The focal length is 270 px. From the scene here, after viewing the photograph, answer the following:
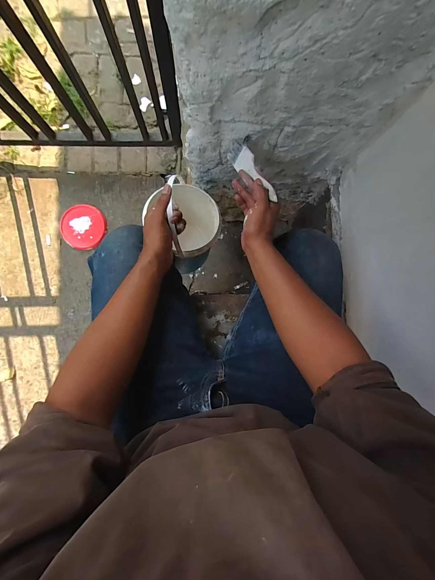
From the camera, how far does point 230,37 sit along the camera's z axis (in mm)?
372

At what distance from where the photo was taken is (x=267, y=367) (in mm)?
463

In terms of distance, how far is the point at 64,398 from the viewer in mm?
332

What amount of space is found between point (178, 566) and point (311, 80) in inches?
24.18

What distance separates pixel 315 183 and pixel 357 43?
43.5 centimetres

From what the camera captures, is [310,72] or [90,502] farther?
[310,72]

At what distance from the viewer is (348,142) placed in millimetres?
614

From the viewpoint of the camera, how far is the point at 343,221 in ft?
2.40

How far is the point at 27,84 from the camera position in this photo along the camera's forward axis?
1.10 meters

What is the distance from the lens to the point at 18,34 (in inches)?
23.77

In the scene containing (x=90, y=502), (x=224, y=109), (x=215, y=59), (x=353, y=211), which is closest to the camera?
(x=90, y=502)

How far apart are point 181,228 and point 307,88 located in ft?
1.05

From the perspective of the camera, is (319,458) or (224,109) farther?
(224,109)

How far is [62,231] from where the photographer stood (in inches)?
42.74

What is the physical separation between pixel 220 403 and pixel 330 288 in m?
0.29

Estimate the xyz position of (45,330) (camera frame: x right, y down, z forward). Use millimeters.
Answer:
(-704, 165, 1088)

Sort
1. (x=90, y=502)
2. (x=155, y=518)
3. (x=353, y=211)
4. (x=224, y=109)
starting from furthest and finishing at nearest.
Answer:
(x=353, y=211), (x=224, y=109), (x=90, y=502), (x=155, y=518)

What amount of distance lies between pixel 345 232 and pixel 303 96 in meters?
0.38

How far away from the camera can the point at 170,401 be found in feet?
1.40

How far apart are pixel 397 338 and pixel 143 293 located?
1.574ft

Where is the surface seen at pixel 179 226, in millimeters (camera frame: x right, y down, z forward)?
(-74, -125, 523)

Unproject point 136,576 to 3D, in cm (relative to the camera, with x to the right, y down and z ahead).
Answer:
(-5.3, 19.0, 17.5)

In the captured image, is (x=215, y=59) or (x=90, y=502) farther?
(x=215, y=59)
